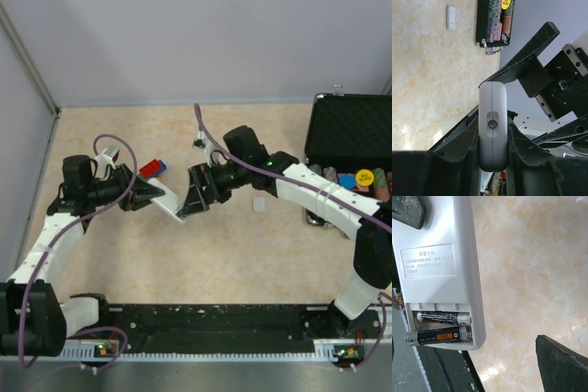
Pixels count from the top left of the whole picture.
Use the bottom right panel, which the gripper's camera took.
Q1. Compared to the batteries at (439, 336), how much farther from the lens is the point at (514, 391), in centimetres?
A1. Approx. 19.4 cm

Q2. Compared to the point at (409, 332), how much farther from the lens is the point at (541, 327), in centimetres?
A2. Approx. 16.4 cm

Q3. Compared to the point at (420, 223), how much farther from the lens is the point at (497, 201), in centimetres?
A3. Approx. 23.2 cm

